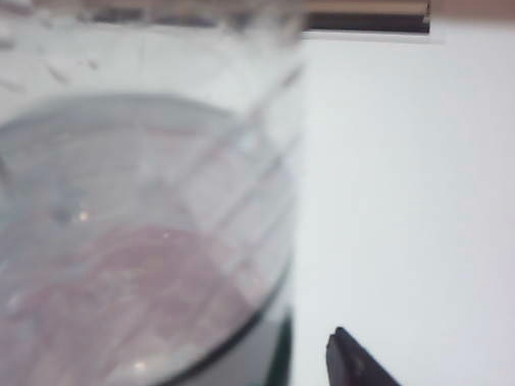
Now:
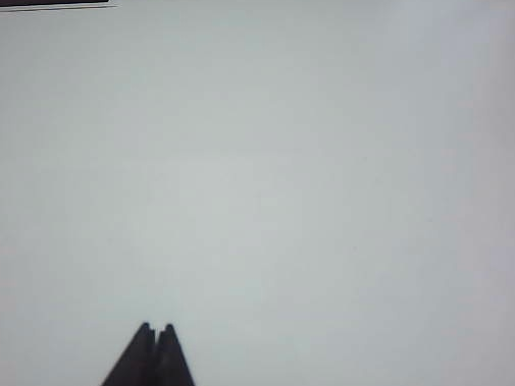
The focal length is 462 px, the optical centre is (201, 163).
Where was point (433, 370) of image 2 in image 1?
out of view
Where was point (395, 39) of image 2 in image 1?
out of view
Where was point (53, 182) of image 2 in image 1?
out of view
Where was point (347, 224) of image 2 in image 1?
out of view
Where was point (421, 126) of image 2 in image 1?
out of view
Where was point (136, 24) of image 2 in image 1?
[502, 83]
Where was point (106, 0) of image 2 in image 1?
[422, 33]
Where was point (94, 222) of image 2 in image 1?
out of view
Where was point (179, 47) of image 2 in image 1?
out of view
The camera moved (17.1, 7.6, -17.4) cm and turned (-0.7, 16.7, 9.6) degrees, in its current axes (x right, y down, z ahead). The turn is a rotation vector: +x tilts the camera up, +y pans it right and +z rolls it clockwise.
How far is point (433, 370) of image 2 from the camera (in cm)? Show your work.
Same point in image 1: out of view, so can't triangulate
Depth by eye ≈ 20.4 cm
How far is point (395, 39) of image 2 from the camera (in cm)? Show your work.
Same point in image 1: out of view, so can't triangulate
Depth by eye ≈ 46.5 cm
